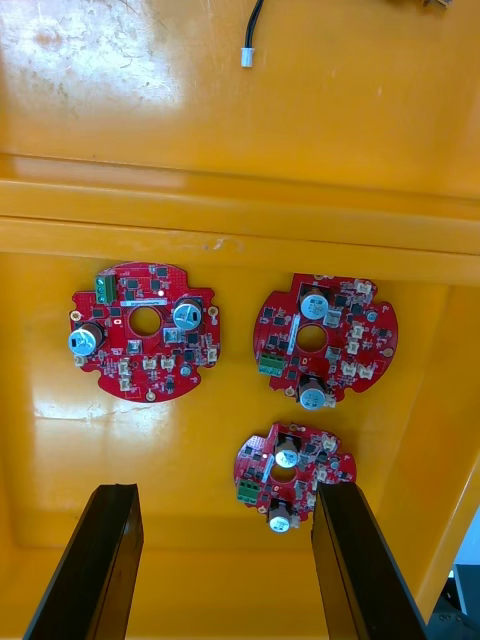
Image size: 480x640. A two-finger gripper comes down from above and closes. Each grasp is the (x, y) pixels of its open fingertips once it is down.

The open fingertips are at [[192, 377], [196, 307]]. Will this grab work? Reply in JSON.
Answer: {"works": false, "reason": "too_narrow"}

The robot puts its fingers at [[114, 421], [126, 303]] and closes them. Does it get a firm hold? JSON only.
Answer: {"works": false, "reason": "slips"}

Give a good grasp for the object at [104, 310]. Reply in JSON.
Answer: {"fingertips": [[162, 403], [192, 283]]}

